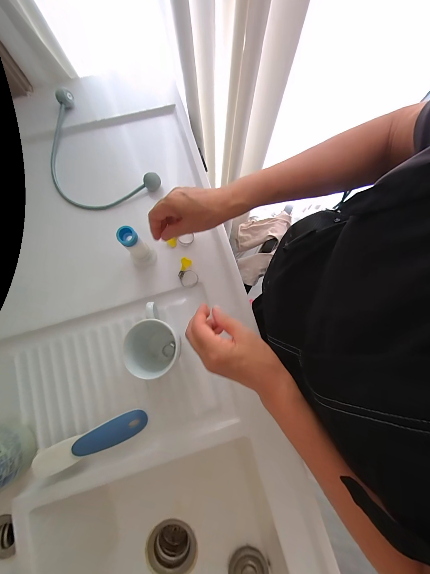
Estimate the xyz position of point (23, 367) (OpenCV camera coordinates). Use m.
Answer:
(-0.342, 0.145, 0.416)

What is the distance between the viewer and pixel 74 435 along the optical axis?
375 millimetres

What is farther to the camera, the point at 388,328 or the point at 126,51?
the point at 126,51

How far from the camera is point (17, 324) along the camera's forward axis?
0.41 meters

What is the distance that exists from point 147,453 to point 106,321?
0.23 metres

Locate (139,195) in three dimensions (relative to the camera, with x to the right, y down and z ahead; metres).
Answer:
(-0.152, -0.183, 0.467)

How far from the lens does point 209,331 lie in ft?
0.91

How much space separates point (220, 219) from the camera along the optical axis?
332 millimetres

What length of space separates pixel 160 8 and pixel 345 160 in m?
0.48

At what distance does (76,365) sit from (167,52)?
677 millimetres

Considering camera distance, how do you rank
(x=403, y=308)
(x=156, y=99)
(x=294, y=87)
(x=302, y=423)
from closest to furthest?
(x=403, y=308)
(x=302, y=423)
(x=156, y=99)
(x=294, y=87)

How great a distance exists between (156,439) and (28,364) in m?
0.27

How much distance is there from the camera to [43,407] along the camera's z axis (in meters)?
0.40

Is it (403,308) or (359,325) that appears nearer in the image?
(403,308)

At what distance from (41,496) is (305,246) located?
545mm

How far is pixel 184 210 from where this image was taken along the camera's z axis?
32.6cm

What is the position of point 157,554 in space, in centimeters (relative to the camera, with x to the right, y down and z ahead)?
(-12.8, 59.8, 52.0)

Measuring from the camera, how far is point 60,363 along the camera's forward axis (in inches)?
16.58

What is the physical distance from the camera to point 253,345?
0.902 ft

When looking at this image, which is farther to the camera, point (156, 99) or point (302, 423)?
point (156, 99)

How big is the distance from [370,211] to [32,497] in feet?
1.92

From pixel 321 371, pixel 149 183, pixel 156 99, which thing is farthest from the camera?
pixel 156 99

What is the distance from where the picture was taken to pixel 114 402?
1.292 feet
